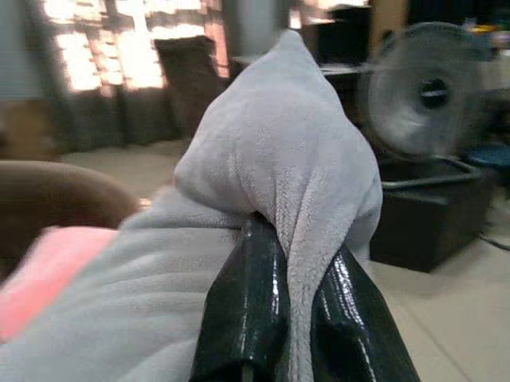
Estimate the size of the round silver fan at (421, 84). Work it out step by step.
Real span ≈ 41.1 cm
Endpoints: (415, 159), (426, 23)
Span in the image = √((426 - 415)² + (159 - 23)²) = 136 px
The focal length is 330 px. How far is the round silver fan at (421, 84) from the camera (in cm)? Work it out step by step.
Distance from the camera = focal length × real span / span in the image = 330 × 41.1 / 136 = 99.7 cm
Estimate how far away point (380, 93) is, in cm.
101.6
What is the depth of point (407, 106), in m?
1.015
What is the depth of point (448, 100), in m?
0.996
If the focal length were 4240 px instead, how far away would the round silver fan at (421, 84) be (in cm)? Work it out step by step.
Distance from the camera = focal length × real span / span in the image = 4240 × 41.1 / 136 = 1281.4 cm
